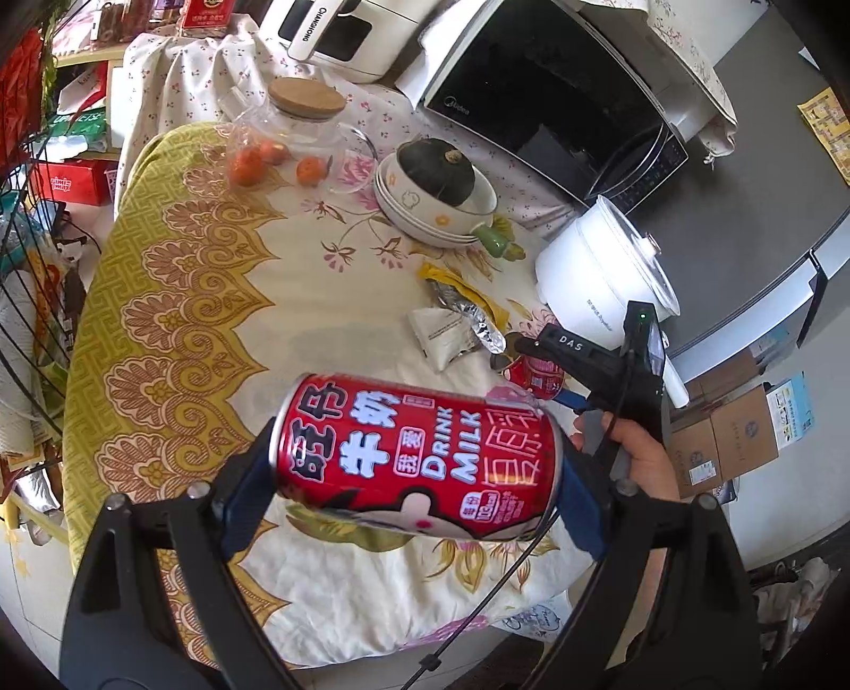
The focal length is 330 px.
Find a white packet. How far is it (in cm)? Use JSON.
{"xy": [444, 335], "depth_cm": 32.6}
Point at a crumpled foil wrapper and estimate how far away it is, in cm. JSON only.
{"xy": [478, 319], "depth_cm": 33.6}
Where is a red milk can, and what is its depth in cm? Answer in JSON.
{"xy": [415, 457], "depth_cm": 8.9}
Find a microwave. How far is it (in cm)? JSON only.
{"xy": [553, 101], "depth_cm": 34.4}
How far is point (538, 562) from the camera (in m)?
0.258
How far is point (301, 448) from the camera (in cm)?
8.8
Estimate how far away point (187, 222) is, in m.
0.252
